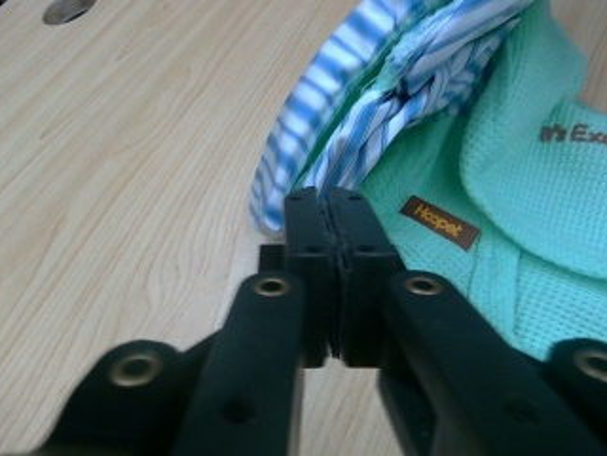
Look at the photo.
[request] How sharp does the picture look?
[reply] Somewhat soft and slightly blurry.
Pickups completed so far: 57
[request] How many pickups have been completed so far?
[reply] 57 pickups
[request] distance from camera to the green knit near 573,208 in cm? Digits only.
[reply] 15.9
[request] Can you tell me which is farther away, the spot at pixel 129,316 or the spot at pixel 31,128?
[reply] spot at pixel 31,128
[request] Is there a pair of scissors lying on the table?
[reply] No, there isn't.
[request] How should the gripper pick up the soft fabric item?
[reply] Pinch a raised fold of the fabric firmly and lift slowly so it doesn't slip or snag.
